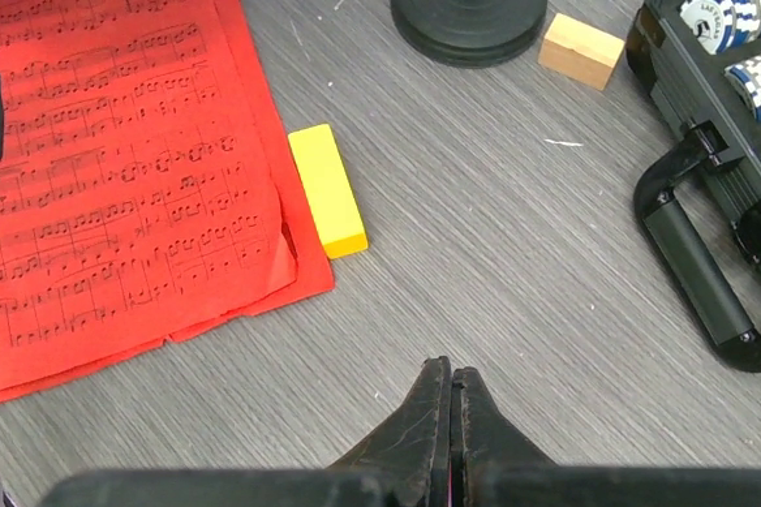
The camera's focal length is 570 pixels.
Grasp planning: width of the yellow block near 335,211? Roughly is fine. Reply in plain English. Measured across, the yellow block near 335,211 comes to 1 inch.
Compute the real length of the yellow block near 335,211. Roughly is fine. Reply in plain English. The longest measurement of the yellow block near 335,211 is around 3 inches.
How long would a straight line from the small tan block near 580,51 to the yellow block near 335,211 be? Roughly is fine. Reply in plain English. The vector from the small tan block near 580,51 to the yellow block near 335,211 has a length of 8 inches.
